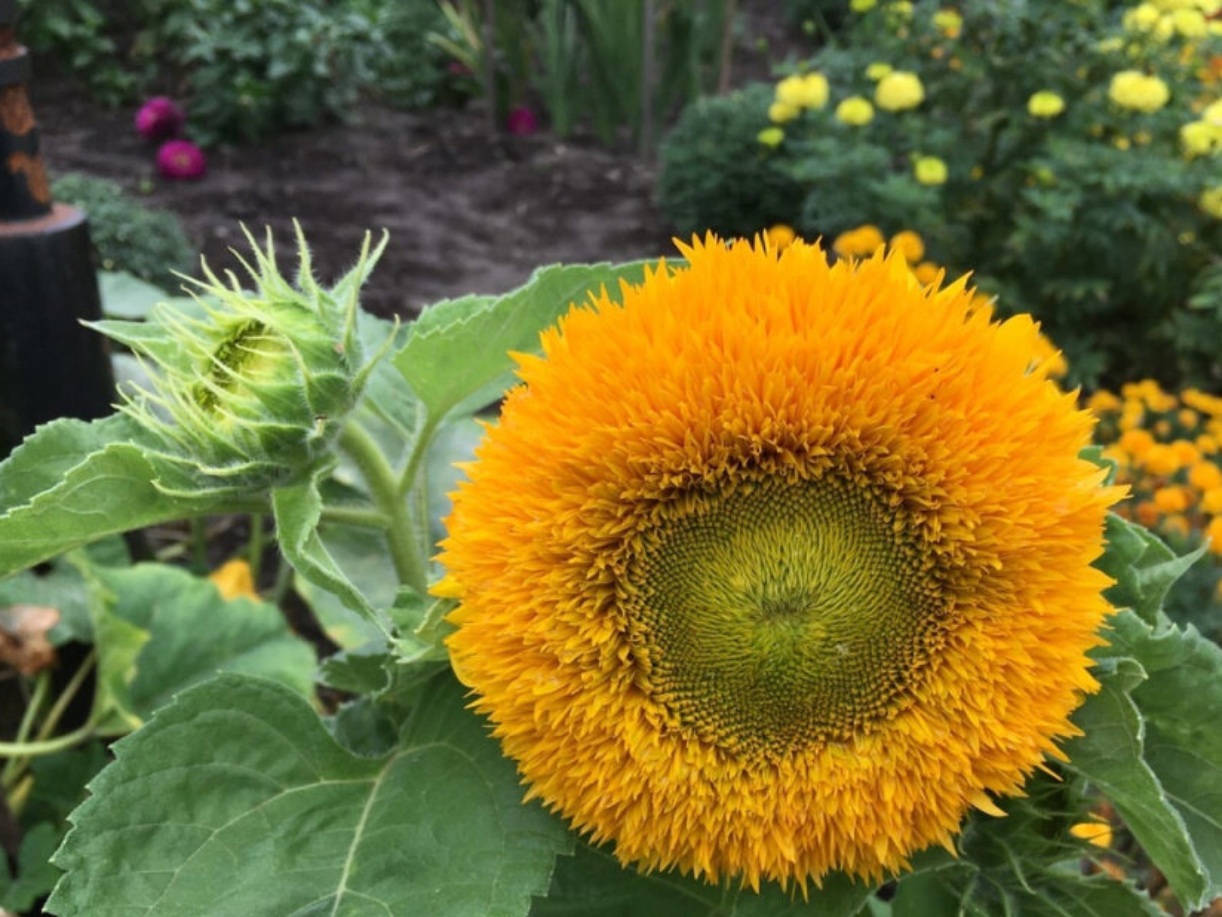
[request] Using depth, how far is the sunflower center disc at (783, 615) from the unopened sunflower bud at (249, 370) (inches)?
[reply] 5.2 inches
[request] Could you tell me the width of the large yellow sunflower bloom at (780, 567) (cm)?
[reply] 14.0 centimeters
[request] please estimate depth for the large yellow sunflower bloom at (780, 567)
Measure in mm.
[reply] 434 millimeters
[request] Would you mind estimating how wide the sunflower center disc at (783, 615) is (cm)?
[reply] 6.5 centimeters
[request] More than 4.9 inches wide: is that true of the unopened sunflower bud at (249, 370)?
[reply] no
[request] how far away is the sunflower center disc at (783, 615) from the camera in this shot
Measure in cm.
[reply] 43.9 centimeters
